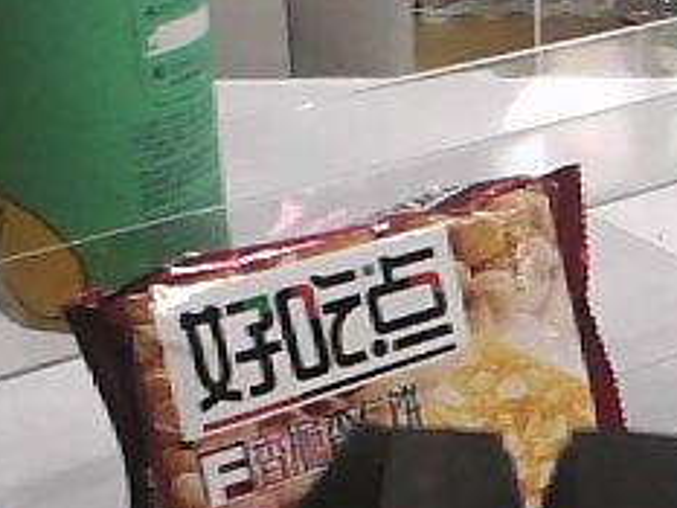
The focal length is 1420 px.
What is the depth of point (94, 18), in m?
0.35
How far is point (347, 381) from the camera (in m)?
0.36
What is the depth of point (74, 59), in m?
0.35
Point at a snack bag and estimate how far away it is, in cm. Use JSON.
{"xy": [440, 314], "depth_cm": 37.2}
